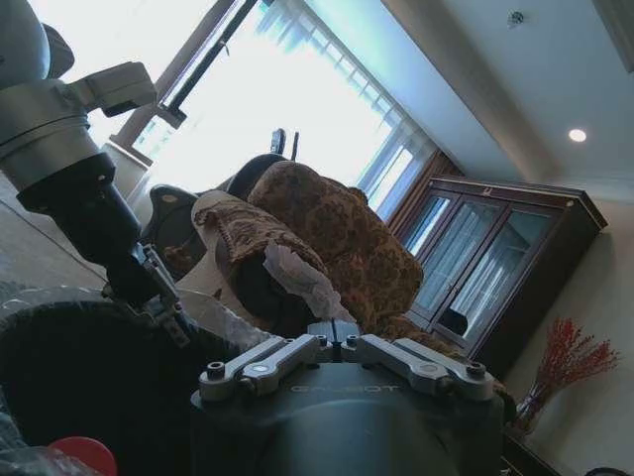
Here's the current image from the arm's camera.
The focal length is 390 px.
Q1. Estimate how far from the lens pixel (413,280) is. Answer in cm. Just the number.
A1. 185.4

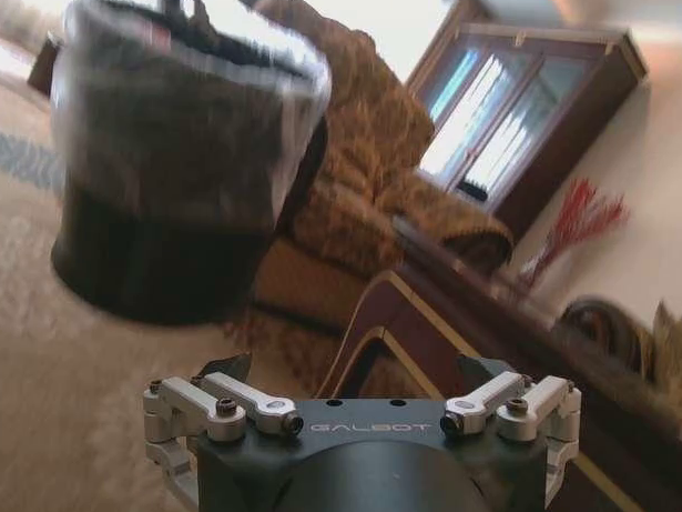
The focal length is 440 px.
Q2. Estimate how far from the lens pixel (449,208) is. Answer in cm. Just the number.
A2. 161.9

